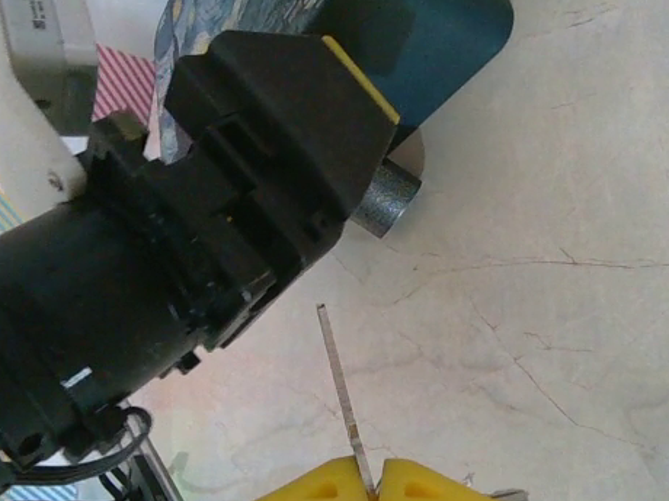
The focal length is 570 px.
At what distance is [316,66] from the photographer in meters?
0.16

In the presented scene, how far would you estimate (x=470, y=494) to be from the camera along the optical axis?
0.246ft

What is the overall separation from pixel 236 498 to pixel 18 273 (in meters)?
0.27

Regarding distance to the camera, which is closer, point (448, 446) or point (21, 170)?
point (21, 170)

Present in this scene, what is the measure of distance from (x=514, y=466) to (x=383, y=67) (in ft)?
0.49

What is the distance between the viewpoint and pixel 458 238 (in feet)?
0.73

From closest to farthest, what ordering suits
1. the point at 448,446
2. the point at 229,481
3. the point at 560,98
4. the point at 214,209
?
the point at 214,209 → the point at 560,98 → the point at 448,446 → the point at 229,481

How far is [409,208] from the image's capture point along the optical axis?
0.25 metres

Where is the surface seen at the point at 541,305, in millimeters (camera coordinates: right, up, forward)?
(70, -19, 188)

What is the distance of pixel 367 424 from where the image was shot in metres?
0.26

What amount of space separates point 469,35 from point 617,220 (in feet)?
0.28

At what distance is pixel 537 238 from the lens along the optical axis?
0.633ft

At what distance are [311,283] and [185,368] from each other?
0.475 feet

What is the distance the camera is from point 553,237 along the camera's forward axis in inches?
7.37

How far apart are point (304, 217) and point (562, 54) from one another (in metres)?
0.11

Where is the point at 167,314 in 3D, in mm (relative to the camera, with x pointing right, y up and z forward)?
(-42, -16, 147)

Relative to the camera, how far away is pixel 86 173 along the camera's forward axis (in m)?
0.15

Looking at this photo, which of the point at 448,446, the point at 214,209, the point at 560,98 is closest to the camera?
the point at 214,209

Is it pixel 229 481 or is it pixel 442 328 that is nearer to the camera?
pixel 442 328

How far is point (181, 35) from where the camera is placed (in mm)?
296

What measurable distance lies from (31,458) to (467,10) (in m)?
0.18

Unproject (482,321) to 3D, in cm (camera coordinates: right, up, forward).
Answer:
(5.5, -2.7, 20.9)

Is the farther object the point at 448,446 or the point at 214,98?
the point at 448,446
